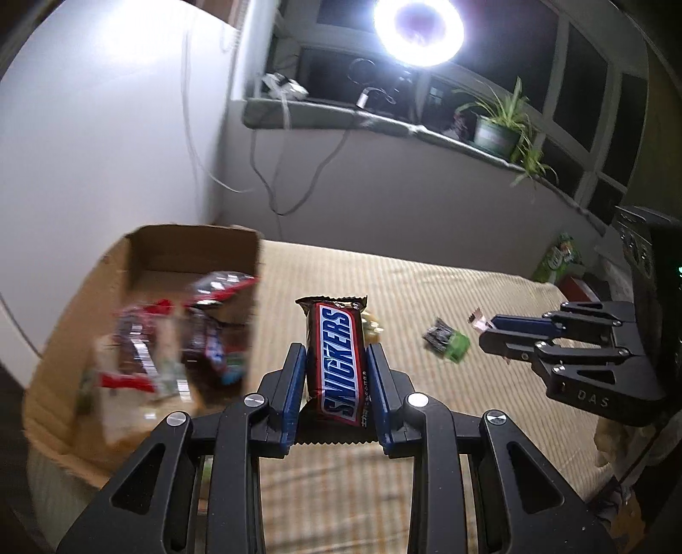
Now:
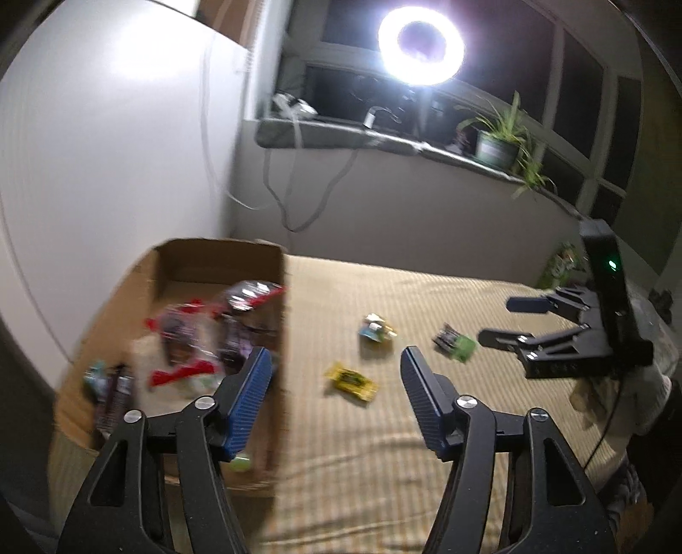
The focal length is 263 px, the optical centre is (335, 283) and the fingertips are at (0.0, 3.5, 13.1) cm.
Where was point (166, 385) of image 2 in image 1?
[127, 389]
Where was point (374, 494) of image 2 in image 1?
[352, 510]
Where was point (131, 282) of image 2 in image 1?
[99, 274]
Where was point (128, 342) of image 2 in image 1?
[96, 338]
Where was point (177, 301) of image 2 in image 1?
[148, 293]
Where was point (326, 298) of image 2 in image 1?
[305, 289]
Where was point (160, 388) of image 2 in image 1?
[120, 393]
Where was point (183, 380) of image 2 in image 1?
[146, 383]
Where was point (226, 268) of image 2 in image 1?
[202, 256]
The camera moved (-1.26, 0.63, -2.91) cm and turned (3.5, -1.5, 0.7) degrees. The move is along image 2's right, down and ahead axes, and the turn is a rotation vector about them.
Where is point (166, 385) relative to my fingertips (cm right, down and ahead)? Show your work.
Same point in image 1: (127, 389)
Lens distortion: too large to triangulate
Depth: about 15.6 cm
Right of the camera: about -12.7 cm
Down from the camera: about 7.7 cm
Offset = (right, down, depth) - fingertips = (-12.7, 7.7, 15.6) - (0.0, 3.5, 13.1) = (-12.7, 4.2, 2.5) cm
Between the fingers? no
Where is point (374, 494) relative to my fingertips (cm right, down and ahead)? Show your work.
Same point in image 1: (352, 510)
Lens distortion: too large to triangulate
Depth: about 15.0 cm
Right of the camera: about 2.9 cm
Down from the camera: about 16.0 cm
Offset = (right, down, depth) - fingertips = (2.9, 16.0, 15.0) - (0.0, 3.5, 13.1) = (2.9, 12.5, 1.9) cm
Between the fingers? no
